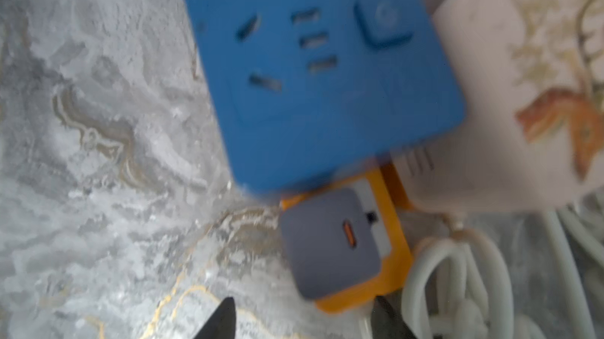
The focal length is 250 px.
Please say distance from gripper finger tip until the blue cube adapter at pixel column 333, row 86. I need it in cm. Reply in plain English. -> About 7.7 cm from the blue cube adapter at pixel column 333, row 86.
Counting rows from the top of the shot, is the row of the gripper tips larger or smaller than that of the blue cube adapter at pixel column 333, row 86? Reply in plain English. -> The row number is larger for the gripper tips.
